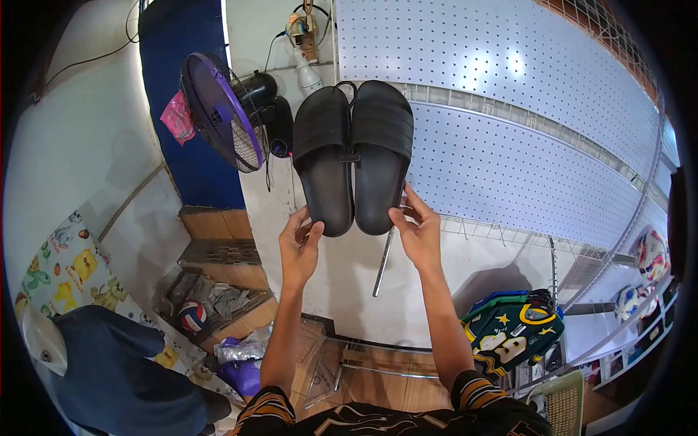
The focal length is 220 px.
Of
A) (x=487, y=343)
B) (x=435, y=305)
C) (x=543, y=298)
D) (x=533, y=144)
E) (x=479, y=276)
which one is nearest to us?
(x=435, y=305)

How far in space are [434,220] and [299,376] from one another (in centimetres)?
125.4

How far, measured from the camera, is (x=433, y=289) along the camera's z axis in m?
0.336

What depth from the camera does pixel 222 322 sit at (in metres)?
1.153

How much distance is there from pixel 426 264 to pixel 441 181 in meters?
0.295

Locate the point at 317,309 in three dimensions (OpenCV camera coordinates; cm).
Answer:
(-17.5, 54.8, 134.4)

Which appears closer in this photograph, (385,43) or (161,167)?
(385,43)

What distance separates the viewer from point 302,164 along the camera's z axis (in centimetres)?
38.3

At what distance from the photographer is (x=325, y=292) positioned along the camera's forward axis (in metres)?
1.222

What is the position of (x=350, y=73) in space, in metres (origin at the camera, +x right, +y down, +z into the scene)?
(0.013, -0.351, 0.437)

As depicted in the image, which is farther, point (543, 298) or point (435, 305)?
point (543, 298)

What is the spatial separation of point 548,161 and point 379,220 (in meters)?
0.499

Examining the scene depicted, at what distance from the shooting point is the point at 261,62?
1.923 ft

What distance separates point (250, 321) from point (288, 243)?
1.178 meters

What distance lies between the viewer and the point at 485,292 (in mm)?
1107

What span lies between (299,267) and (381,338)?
125.1 centimetres

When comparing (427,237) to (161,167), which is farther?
(161,167)

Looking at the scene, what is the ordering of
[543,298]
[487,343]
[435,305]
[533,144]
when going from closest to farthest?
[435,305] < [533,144] < [543,298] < [487,343]

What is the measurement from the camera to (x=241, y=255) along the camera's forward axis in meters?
1.246

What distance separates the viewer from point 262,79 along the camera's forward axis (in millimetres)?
515

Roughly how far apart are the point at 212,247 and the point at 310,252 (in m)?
1.310

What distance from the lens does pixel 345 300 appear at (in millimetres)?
1206

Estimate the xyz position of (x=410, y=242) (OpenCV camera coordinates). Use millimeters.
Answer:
(106, 32, 352)
